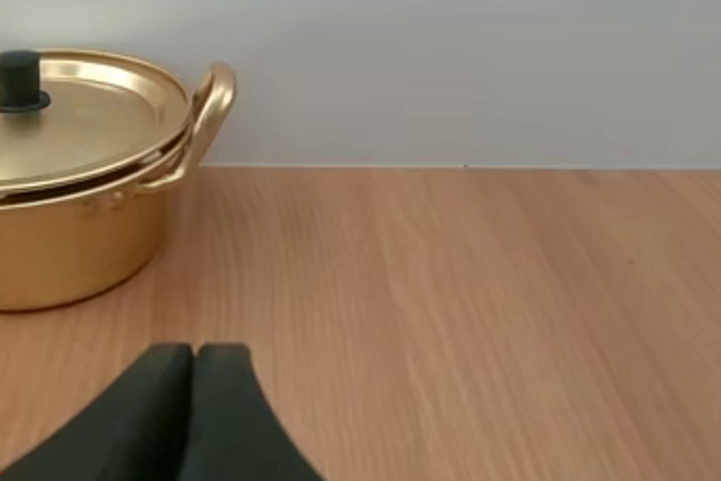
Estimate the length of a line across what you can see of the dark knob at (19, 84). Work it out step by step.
Real span ~ 3.0 cm
Opposite edges: (18, 50), (21, 113)
Span in the image = sqrt((21 - 18)**2 + (113 - 50)**2) = 63 px
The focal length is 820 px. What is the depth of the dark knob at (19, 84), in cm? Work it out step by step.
Distance = focal length * real span / span in the image = 820 * 3.0 / 63 = 39.0 cm
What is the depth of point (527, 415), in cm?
32.1
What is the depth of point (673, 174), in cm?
50.5
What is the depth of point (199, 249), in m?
0.423
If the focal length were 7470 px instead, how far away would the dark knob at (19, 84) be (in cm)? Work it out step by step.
Distance = focal length * real span / span in the image = 7470 * 3.0 / 63 = 355.7 cm
